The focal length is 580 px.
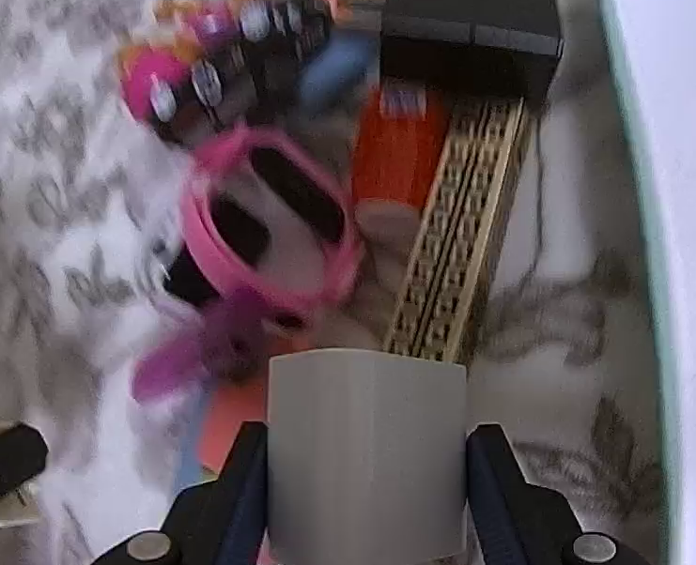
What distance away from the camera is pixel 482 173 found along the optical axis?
0.483 ft

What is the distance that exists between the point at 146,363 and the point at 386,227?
90 mm

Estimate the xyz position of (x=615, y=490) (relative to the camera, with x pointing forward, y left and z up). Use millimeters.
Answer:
(120, -63, -49)

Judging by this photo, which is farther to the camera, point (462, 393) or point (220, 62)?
point (220, 62)

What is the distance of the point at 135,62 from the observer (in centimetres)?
21.2

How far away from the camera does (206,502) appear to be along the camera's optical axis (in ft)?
0.29

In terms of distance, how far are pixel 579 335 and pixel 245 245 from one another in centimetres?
10.4

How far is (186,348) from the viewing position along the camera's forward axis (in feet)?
0.52

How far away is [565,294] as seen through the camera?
141 mm

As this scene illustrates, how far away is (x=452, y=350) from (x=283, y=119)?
0.10 m

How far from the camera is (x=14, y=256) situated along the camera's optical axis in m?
0.27

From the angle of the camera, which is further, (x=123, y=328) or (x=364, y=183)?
(x=123, y=328)

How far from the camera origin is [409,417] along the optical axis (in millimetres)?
102

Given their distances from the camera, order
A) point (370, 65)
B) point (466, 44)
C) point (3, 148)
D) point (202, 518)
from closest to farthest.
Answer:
1. point (202, 518)
2. point (466, 44)
3. point (370, 65)
4. point (3, 148)

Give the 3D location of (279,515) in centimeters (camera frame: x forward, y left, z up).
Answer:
(9.9, 1.3, -4.3)

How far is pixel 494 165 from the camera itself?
0.15 m

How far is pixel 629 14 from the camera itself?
15.3 centimetres

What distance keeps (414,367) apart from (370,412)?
0.01 meters

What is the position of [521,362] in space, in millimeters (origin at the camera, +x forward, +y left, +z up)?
(142, -44, -20)

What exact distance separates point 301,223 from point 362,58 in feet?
0.20

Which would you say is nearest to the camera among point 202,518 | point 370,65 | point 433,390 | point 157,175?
point 202,518

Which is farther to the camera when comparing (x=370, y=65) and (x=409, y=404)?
(x=370, y=65)

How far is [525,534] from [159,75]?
0.665 ft
